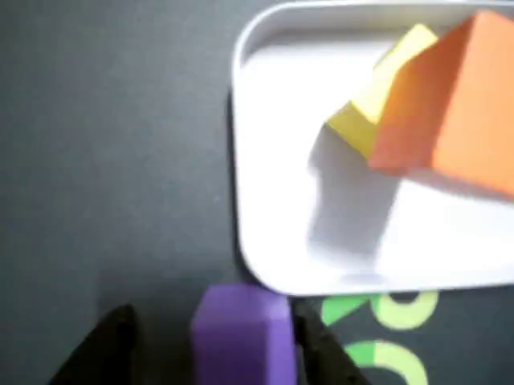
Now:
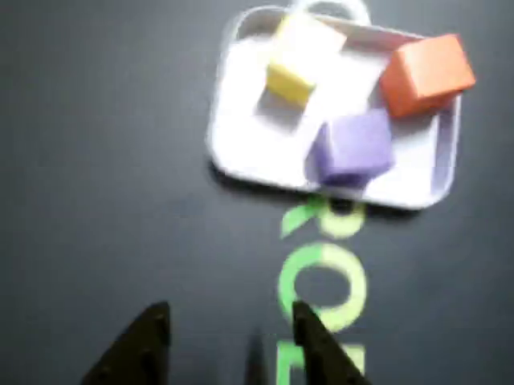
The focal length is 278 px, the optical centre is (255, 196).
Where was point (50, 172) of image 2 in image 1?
[13, 217]
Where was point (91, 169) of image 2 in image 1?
[62, 214]
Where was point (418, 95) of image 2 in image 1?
out of view
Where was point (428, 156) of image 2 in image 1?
out of view
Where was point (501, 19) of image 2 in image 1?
out of view
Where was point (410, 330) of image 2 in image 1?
out of view
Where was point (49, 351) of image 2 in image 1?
out of view
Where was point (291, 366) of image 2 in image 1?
out of view
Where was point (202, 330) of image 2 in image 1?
out of view
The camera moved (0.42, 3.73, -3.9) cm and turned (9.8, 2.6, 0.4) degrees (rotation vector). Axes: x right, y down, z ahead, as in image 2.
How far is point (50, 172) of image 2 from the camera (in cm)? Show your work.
In image 1: (13, 217)
Lens distortion: small
With the camera's turn undone = (13, 217) rotated by (-9.8, -2.6, -0.4) degrees = (-18, 270)
Disparity in y = 270 - 172 = 98 px
Pixels from centre = 270 - 196 = 74 px
Depth = (focal length × move down - pixels from centre × move ahead) / disparity = (278 × 3.73 - 74 × (-3.9)) / 98 = (1036.94 - (-288.6)) / 98 = 1325.54 / 98 = 13.5 cm
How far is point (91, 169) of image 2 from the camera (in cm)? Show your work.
In image 1: (62, 214)
Lens distortion: small
With the camera's turn undone = (62, 214) rotated by (-9.8, -2.6, -0.4) degrees = (37, 266)
Disparity in y = 266 - 169 = 97 px
Pixels from centre = 266 - 196 = 70 px
Depth = (focal length × move down - pixels from centre × move ahead) / disparity = (278 × 3.73 - 70 × (-3.9)) / 97 = (1036.94 - (-273)) / 97 = 1309.94 / 97 = 13.5 cm
